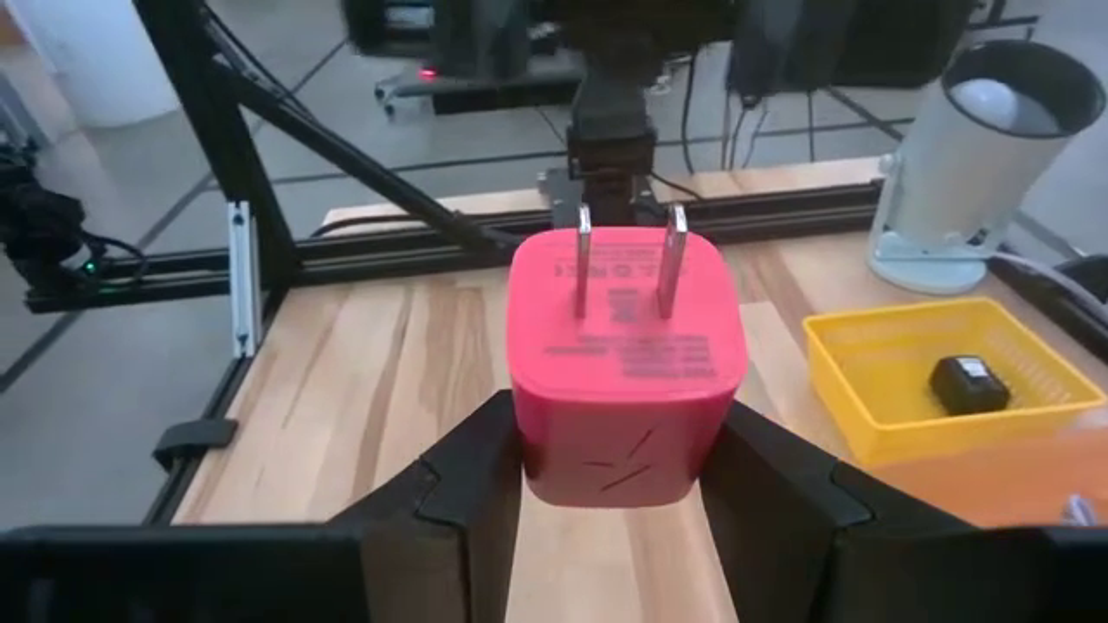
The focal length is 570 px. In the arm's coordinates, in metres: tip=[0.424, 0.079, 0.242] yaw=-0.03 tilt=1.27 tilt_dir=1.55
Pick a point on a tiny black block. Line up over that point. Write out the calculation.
Tiny black block: pixel (970, 381)
Spot straight below the gripper: (612, 412)
Gap right in the picture ~ 0.274 m
Gap up in the picture ~ 0.213 m
Picture right, in the arm's axes = (cos(yaw), sin(yaw)) = (cos(-0.03), sin(-0.03)) = (1.000, -0.030)
Picture up, in the arm's axes = (-sin(yaw), cos(yaw)) = (0.030, 1.000)
Move = gap right * picture right + gap up * picture up = 0.274 * (1.000, -0.030) + 0.213 * (0.030, 1.000) = (0.280, 0.205) m
New position = tip + move = (0.424, 0.079) + (0.280, 0.205) = (0.704, 0.284) m
Length of the move = sqrt(0.280**2 + 0.205**2) = 0.347 m
Lined up to begin with (within 0.02 m)? 0.347 >= 0.02, so no
